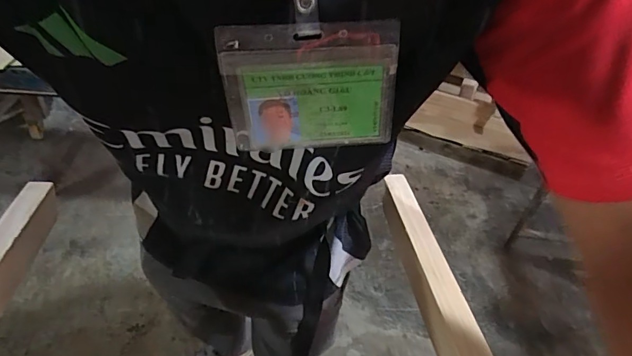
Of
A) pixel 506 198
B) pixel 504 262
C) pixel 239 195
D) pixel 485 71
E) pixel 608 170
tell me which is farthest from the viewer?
pixel 506 198

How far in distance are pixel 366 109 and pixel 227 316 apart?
0.781 meters

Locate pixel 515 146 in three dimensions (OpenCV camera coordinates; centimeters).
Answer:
(98.2, -15.6, 206.7)

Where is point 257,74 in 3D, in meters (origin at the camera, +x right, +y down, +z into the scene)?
(-0.034, -0.060, 0.245)

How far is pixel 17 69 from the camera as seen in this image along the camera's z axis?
3.368ft

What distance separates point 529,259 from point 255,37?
163.7 centimetres

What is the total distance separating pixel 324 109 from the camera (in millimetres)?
261

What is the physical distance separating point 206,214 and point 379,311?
112.7 centimetres

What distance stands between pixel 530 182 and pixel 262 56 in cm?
208.0

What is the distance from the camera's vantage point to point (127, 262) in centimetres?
149.8

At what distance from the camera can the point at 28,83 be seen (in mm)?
1097

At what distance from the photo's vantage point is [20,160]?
191.7 cm

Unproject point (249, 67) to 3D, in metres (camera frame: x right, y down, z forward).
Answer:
(-0.038, -0.064, 0.242)

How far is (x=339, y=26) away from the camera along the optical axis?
22.6cm

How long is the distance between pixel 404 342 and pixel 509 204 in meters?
0.858

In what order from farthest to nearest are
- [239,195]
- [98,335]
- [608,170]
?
[98,335] → [239,195] → [608,170]

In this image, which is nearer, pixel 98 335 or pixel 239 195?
pixel 239 195

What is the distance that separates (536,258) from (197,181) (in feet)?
5.137

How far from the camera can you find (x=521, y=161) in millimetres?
2080

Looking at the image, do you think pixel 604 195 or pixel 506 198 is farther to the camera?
pixel 506 198

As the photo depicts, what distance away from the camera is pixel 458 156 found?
2058 mm

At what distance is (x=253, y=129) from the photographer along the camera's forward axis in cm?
26.8

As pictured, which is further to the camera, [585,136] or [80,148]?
[80,148]
